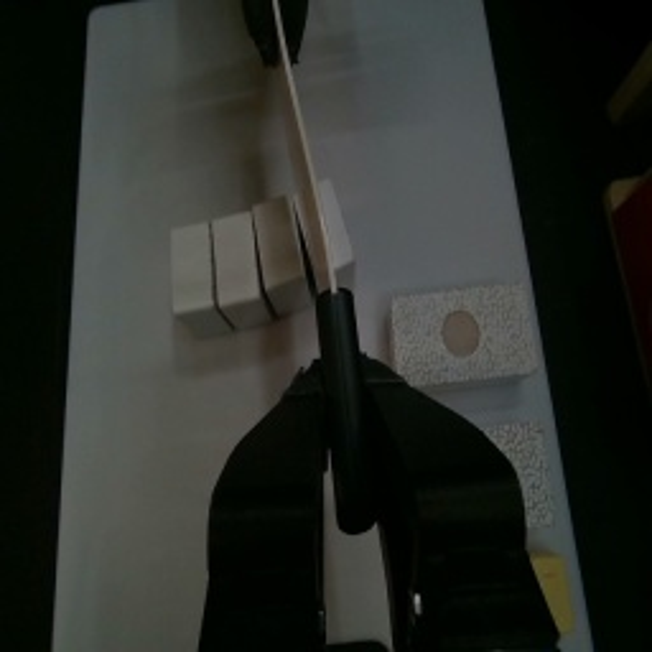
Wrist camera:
What's the camera's distance to the white board at column 154, row 154 (inches)?
10.4 inches

Give an estimate of the distance between the sponge at column 531, row 469 and the white board at column 154, row 154. [inches]
10.4 inches

Order the sushi at column 250, row 266 and the point at column 452, row 169 by distance to the camera: which is closest?
The sushi at column 250, row 266

In this image, is the point at column 141, row 375 over 7 inches away from the camera?
Yes

How far would I have to move to get from the sushi at column 250, row 266 to the point at column 536, row 317 in a straight line (inches)?
6.4 inches

How much extra distance from the camera does the point at column 120, row 44 have compared with the point at column 604, row 615 (inches)?
3.6 inches

Where along the depth axis is the sponge at column 531, row 469, counting from the camera (inches)?
7.6 inches

Estimate, in the real 3D scene, the distance from the point at column 118, row 271 to the point at column 452, row 169. [inches]
8.5 inches

